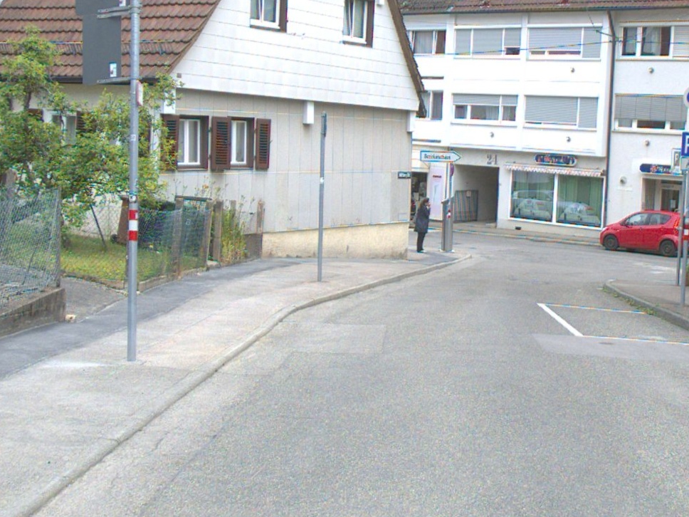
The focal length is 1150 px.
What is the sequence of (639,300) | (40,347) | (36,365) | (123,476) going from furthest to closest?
(639,300)
(40,347)
(36,365)
(123,476)

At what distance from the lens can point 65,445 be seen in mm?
7152

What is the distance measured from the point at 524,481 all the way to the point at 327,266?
18280 millimetres

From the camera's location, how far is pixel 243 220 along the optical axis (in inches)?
975

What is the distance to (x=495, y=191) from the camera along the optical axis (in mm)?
55005

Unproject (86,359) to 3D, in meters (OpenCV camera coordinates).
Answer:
(-2.33, 0.87, 10.52)

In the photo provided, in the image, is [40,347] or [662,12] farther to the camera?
[662,12]

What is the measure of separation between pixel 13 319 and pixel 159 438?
419 centimetres

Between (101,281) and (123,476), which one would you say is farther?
(101,281)

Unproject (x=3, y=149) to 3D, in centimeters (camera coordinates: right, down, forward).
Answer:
(-568, -174, 1938)

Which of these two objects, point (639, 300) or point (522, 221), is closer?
point (639, 300)

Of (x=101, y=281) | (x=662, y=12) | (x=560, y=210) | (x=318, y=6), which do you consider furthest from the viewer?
(x=560, y=210)

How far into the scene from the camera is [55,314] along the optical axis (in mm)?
12650

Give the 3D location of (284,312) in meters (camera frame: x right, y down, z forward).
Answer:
(-0.84, 0.72, 16.18)

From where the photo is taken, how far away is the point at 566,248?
141ft

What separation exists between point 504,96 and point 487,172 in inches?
211

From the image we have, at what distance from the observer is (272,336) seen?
1399cm

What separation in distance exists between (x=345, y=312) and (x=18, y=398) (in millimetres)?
9083

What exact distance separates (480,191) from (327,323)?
39.4m

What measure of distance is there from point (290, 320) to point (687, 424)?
7.82 metres

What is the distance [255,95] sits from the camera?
80.7ft

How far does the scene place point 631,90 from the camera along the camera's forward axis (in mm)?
46177

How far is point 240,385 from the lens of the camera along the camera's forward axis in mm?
10088
